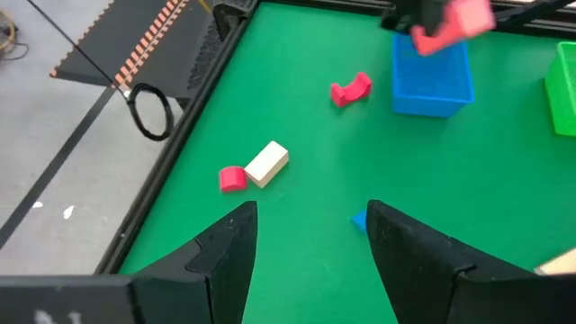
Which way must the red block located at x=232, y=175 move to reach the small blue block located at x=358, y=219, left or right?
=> right
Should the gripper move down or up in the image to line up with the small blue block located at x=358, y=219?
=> down
